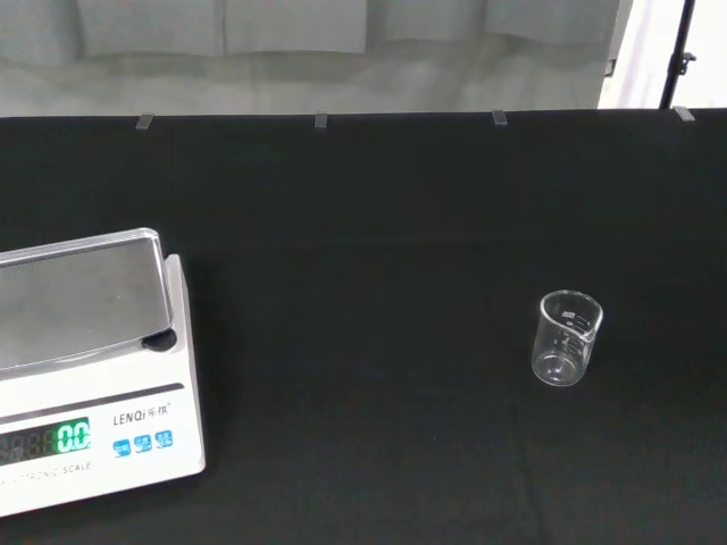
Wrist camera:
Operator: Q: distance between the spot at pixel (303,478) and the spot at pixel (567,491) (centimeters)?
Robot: 21.4 cm
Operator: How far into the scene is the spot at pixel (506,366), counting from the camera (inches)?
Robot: 26.2 in
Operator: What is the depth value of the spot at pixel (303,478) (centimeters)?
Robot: 57.3 cm
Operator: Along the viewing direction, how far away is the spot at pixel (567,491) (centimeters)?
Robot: 56.4 cm
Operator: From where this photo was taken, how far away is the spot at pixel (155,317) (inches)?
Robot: 23.3 in
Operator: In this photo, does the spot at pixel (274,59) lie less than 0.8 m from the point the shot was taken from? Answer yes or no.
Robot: No
